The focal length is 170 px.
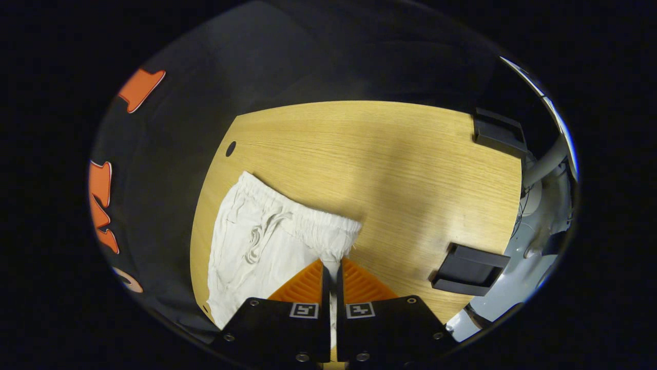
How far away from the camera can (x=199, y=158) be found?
0.392m

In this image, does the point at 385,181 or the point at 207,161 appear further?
the point at 207,161

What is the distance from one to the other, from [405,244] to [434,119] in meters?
0.183

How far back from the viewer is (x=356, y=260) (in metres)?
0.163

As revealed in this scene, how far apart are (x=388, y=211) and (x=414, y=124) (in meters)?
0.135

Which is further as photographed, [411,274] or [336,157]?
[336,157]

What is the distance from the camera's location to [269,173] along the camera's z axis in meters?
0.273

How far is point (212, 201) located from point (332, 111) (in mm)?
379

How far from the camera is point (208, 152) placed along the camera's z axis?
417mm

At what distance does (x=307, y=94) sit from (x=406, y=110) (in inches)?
19.20

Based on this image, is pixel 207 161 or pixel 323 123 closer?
pixel 323 123

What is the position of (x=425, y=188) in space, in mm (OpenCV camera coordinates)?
(103, -1, 155)

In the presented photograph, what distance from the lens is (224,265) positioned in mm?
241

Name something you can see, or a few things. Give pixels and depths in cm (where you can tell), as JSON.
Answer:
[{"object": "white stand", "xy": [544, 169]}, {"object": "drawstring", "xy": [267, 225], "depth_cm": 20.7}, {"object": "table", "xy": [390, 169], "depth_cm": 18.0}]

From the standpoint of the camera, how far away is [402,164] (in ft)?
0.574

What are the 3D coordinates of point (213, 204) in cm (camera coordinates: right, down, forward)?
(-29.7, 4.6, 34.6)

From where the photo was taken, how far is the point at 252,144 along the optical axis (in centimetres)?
33.9

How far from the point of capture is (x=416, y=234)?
5.68 inches
